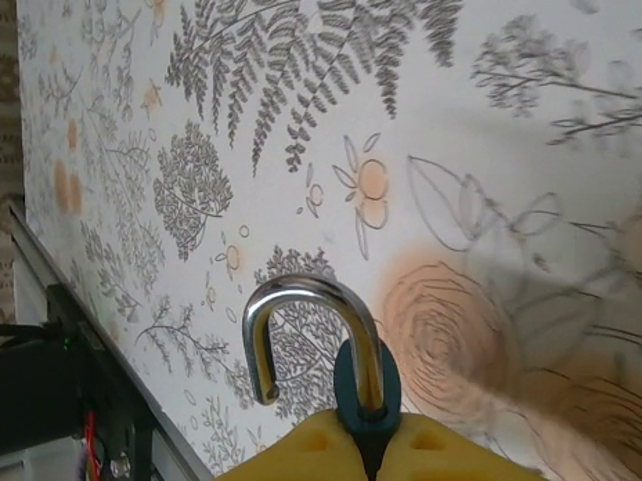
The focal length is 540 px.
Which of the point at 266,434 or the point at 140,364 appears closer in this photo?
the point at 266,434

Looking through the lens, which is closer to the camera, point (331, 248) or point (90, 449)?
point (331, 248)

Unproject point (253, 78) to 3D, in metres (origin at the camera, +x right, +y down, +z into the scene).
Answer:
(-0.022, -0.053, 0.178)

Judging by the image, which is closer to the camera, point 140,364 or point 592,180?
point 592,180

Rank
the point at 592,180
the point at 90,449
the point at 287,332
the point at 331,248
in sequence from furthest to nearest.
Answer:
the point at 90,449
the point at 287,332
the point at 331,248
the point at 592,180

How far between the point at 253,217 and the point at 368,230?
59 mm

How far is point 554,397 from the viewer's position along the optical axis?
10.0 centimetres

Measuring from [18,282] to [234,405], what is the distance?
19.10 inches

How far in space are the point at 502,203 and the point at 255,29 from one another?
0.354ft

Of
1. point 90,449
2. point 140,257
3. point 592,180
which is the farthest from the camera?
point 90,449

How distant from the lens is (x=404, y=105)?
0.410ft

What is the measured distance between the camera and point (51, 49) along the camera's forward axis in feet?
1.287

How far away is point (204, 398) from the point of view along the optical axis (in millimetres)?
235

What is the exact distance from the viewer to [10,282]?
2.052ft

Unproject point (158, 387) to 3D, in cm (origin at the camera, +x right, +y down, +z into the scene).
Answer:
(-8.1, 7.4, 27.9)

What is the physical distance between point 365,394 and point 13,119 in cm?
61.0

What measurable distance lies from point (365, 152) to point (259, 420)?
0.362 feet

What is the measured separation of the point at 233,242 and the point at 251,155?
0.113ft

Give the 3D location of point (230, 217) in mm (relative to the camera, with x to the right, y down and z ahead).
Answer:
(-33, -8, 200)

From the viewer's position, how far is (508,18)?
3.97 inches

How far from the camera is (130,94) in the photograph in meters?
0.273

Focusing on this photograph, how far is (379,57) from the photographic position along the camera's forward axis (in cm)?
13.0

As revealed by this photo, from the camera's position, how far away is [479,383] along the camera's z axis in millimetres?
115
